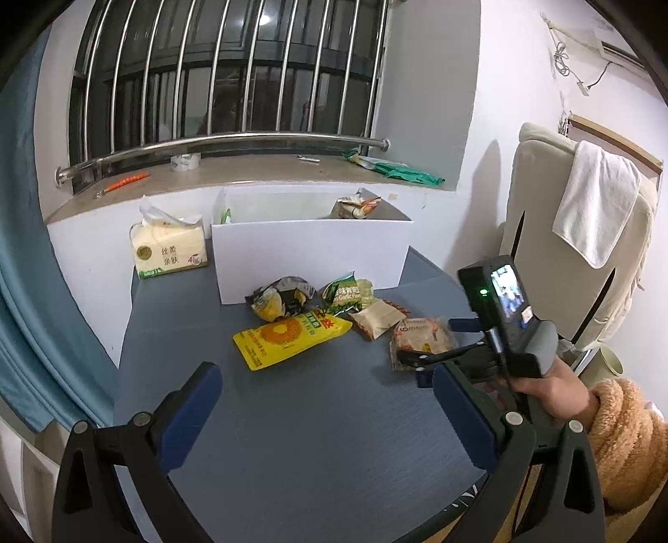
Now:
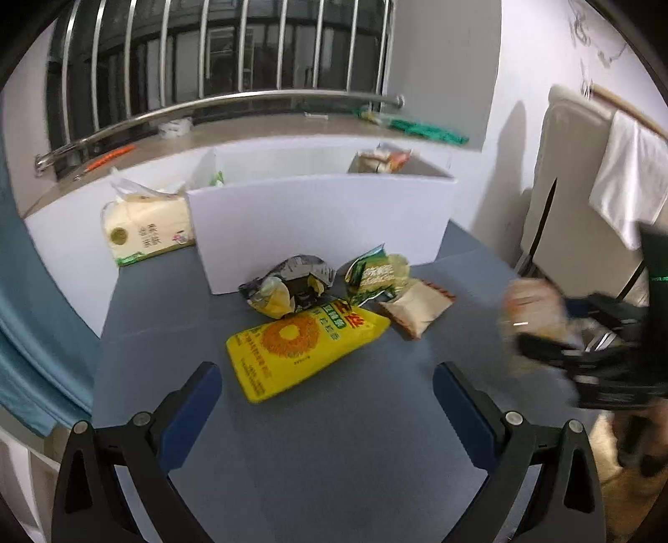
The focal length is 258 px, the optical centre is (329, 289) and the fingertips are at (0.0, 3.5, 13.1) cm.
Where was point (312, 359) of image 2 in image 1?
[295, 346]
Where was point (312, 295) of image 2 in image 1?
[297, 305]
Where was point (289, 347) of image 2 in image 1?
[279, 338]
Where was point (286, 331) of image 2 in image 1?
[278, 328]
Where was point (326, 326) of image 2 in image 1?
[306, 326]
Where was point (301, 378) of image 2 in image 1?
[287, 357]
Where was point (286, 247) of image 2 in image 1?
[280, 270]
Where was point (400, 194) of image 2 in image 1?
[368, 234]
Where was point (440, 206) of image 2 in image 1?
[400, 243]
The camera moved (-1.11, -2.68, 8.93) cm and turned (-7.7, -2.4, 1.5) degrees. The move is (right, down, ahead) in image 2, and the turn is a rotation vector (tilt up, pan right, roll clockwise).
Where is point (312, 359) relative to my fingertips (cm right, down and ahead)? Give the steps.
In image 1: (295, 346)
Lens distortion: small
With the camera's turn undone = (295, 346) rotated by (7.7, 2.4, -1.5) degrees = (308, 311)
Disparity in y = 311 − 359 = -48 px
Pixels from centre = 311 − 289 = 22 px
Depth = (focal length × move down − pixels from centre × move ahead) ÷ disparity = (258 × (-2.68) − 22 × 8.93) ÷ (-48) = (-691.44 − 196.46) ÷ (-48) = -887.9 ÷ (-48) = 18.5 cm
Right of the camera ≈ -1.3 cm
Down from the camera ≈ 5.2 cm
Offset = (right, down, depth) − fingertips = (-1.3, 5.2, 18.5) − (0.0, 3.5, 13.1) = (-1.3, 1.7, 5.4) cm
Between the fingers? no
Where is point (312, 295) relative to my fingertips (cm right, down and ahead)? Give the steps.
In image 1: (297, 305)
Lens distortion: small
With the camera's turn undone = (297, 305) rotated by (7.7, 2.4, -1.5) degrees = (308, 271)
Disparity in y = 271 − 295 = -24 px
Pixels from centre = 271 − 289 = -18 px
Depth = (focal length × move down − pixels from centre × move ahead) ÷ disparity = (258 × (-2.68) − (-18) × 8.93) ÷ (-24) = (-691.44 − (-160.74)) ÷ (-24) = -530.7 ÷ (-24) = 22.1 cm
Right of the camera = (x − centre x) × depth ÷ focal length = (312 − 329) × 22.1 ÷ 258 = -1.5 cm
Down from the camera = (y − centre y) × depth ÷ focal length = (295 − 289) × 22.1 ÷ 258 = 0.5 cm
Offset = (right, down, depth) − fingertips = (-1.5, 0.5, 22.1) − (0.0, 3.5, 13.1) = (-1.5, -3.0, 9.0) cm
Between the fingers? no
